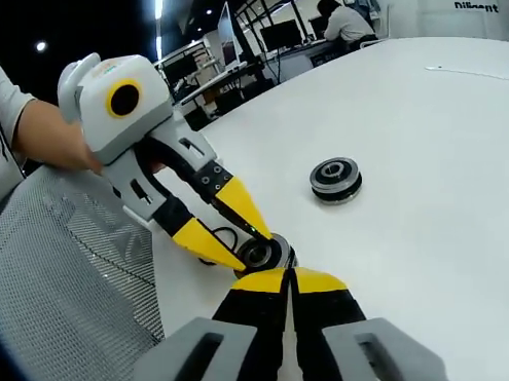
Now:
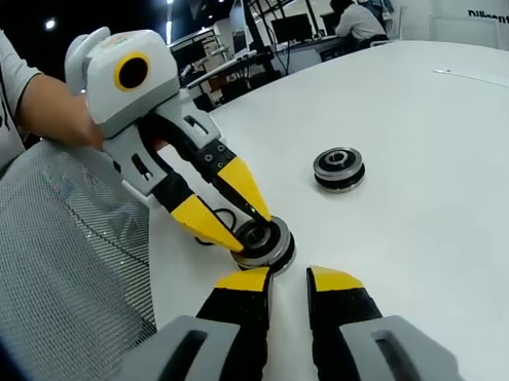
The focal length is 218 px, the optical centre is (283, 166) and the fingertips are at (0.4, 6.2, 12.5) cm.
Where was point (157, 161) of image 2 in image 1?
[156, 186]
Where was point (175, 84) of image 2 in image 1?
[168, 106]
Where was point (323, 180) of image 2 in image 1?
[321, 193]
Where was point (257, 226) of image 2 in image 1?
[258, 244]
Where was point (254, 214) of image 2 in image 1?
[254, 233]
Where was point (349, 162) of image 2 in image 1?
[345, 173]
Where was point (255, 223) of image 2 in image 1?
[256, 241]
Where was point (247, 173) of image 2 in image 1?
[244, 193]
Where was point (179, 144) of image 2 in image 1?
[176, 166]
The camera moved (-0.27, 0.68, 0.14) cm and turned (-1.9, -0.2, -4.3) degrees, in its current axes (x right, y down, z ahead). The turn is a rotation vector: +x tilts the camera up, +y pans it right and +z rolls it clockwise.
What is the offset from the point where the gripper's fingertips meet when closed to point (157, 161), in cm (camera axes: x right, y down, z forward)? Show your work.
In image 1: (156, 186)
Lens distortion: too large to triangulate
Depth by eye ≈ 13.3 cm
Right of the camera ≈ -8.7 cm
Down from the camera ≈ -0.3 cm
Offset = (right, down, depth) - fingertips = (-8.7, -0.3, 13.3) - (0.4, 6.2, 12.5) = (-9.1, -6.5, 0.8) cm
Would the fingertips close on that exact spot? no
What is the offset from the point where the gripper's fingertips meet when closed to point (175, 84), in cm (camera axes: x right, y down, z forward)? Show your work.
In image 1: (168, 106)
Lens distortion: too large to triangulate
Depth by eye ≈ 13.2 cm
Right of the camera ≈ -7.6 cm
Down from the camera ≈ -5.7 cm
Offset = (right, down, depth) - fingertips = (-7.6, -5.7, 13.2) - (0.4, 6.2, 12.5) = (-8.0, -11.9, 0.7) cm
Would the fingertips close on that exact spot? no
